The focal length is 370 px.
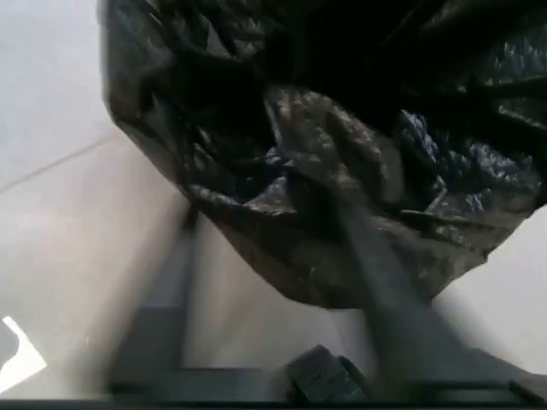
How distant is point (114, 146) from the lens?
34.4cm

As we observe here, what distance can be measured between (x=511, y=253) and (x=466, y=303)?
100 millimetres

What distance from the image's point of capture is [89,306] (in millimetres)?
364

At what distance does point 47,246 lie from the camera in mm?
337

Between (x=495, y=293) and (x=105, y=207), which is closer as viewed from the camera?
(x=105, y=207)

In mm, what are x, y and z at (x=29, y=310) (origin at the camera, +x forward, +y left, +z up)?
(343, 240, -104)

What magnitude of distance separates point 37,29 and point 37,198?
14.9 centimetres

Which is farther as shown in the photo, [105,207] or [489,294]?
[489,294]

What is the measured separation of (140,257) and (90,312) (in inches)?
3.00

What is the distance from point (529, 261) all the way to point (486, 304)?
95 millimetres

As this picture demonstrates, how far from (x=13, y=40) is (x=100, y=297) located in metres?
0.251

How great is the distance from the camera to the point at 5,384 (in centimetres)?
34.9

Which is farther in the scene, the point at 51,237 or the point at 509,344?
the point at 509,344

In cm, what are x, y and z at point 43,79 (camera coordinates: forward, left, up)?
(30.9, 20.3, 11.1)

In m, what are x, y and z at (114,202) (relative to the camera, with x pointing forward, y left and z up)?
(0.353, 0.157, 0.003)

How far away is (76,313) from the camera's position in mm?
361

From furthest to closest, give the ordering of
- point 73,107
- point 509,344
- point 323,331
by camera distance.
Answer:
point 509,344 > point 323,331 > point 73,107

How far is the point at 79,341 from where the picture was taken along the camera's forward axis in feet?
1.208

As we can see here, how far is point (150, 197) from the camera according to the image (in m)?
0.368

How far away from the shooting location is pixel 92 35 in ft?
1.049

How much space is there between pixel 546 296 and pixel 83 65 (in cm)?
73.3

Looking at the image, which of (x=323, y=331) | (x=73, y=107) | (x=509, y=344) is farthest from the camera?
(x=509, y=344)

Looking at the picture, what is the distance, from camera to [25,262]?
0.332 m
